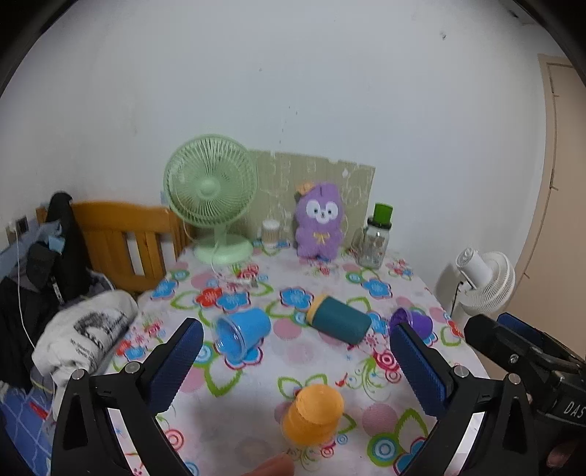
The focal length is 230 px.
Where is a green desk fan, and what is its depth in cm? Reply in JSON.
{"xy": [210, 184], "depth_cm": 43.1}
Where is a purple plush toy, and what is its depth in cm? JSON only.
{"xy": [320, 212], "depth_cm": 62.2}
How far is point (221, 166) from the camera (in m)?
0.43
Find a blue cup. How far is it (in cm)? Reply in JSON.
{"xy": [238, 331], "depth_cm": 29.9}
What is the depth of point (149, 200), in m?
0.63
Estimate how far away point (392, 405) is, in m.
0.26
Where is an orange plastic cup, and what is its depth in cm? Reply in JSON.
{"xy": [310, 422], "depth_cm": 18.0}
